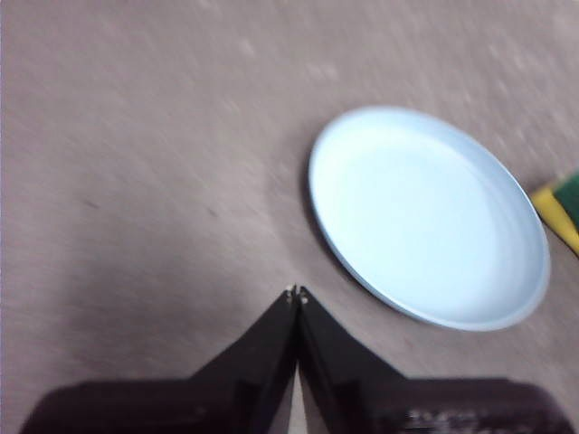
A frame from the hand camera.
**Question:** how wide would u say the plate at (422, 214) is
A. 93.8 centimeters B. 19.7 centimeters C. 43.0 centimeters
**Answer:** B

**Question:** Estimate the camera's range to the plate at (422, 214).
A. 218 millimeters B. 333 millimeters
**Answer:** B

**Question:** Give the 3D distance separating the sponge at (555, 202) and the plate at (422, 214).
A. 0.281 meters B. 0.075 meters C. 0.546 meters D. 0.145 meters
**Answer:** D

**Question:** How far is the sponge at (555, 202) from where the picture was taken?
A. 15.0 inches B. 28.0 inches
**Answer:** A

